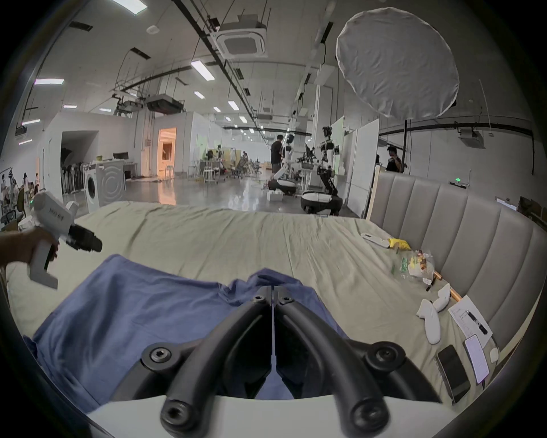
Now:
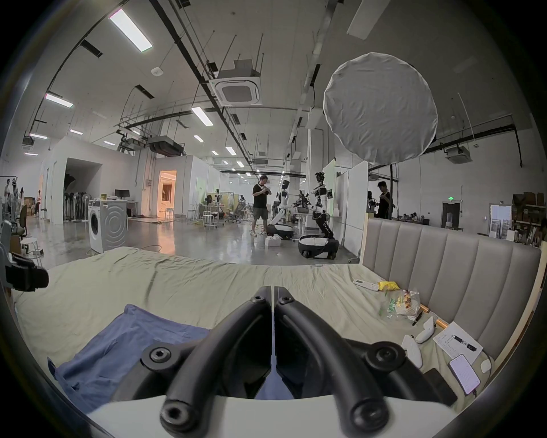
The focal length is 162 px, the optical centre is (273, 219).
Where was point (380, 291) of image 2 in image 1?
[391, 248]
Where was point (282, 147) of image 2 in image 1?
[288, 104]
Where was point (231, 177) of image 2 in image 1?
[234, 134]
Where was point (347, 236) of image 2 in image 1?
[351, 196]
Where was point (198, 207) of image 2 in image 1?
[199, 163]
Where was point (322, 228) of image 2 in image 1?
[327, 185]
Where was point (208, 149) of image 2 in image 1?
[209, 105]
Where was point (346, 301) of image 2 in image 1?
[355, 253]
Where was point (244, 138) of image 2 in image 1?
[248, 94]
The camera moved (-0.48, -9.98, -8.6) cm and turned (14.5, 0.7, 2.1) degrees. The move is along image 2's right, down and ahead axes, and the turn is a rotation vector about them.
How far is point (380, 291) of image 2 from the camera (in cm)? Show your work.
In image 1: (391, 248)
Lens distortion: too large to triangulate
Depth ~ 64.5 cm
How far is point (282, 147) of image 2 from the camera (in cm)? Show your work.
In image 1: (288, 104)
Lens distortion: too large to triangulate
Depth ~ 767.7 cm
